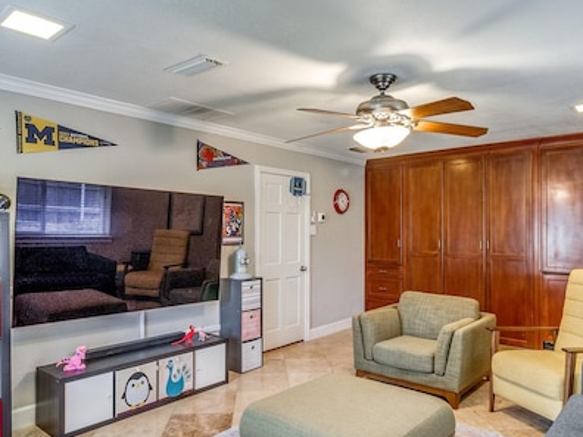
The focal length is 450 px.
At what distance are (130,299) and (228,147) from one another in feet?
6.05

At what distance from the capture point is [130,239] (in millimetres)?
3389

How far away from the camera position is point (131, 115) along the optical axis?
374 centimetres

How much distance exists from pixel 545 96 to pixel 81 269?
12.0ft

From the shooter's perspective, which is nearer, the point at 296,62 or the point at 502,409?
the point at 296,62

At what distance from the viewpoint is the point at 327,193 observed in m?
5.86

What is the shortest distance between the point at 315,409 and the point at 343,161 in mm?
4219

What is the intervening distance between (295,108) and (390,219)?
9.54 feet

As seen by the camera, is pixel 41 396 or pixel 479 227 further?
pixel 479 227

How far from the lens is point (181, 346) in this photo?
3.63 meters

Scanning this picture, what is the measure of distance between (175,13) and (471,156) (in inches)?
168

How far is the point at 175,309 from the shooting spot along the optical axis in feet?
13.3

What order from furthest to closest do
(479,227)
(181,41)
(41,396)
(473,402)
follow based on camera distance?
(479,227)
(473,402)
(41,396)
(181,41)

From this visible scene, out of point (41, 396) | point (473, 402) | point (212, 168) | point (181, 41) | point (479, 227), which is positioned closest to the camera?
point (181, 41)

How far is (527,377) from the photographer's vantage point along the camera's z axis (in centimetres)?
309

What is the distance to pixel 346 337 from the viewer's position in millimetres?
5682

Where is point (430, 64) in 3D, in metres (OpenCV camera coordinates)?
(0.85, -0.94, 2.87)

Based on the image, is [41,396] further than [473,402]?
No

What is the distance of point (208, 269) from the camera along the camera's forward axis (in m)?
4.04

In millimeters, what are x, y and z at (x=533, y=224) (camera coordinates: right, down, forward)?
(2669, 77, 5099)

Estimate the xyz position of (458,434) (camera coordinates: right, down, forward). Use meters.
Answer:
(1.12, 1.45, 2.98)

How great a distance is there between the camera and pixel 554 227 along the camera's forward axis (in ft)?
16.3

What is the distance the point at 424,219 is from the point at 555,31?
358cm
